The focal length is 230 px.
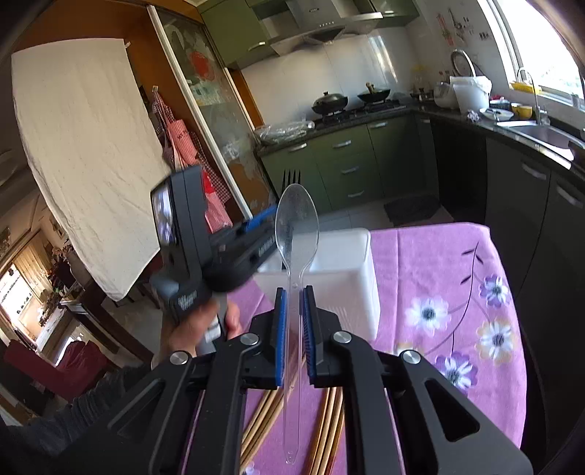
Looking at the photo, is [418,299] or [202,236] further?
[418,299]

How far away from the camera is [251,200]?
1.455m

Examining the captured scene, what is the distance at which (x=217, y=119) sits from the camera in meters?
1.259

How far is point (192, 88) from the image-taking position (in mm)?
1024

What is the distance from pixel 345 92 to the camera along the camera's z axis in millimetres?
1737

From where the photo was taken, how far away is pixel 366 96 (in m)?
1.501

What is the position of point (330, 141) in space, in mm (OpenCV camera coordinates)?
(301, -754, 1575)

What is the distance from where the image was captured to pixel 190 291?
0.492ft

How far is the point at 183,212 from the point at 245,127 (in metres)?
1.774

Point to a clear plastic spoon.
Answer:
(296, 219)

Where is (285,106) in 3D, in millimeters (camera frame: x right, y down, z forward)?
(-54, -1301, 1890)

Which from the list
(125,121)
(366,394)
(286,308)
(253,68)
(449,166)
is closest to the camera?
(366,394)

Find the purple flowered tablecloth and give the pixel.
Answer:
[439, 263]

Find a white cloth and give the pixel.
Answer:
[84, 154]

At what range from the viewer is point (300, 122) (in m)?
1.653

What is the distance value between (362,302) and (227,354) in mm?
190

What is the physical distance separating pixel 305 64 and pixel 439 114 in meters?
1.352

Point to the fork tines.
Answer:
(291, 177)

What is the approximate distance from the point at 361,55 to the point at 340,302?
228.7 cm

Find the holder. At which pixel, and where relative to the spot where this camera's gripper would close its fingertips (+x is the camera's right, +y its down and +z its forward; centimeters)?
[351,263], offset (5.7, -1.5, 8.2)

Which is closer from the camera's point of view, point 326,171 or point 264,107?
point 326,171

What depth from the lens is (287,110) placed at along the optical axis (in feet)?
6.273
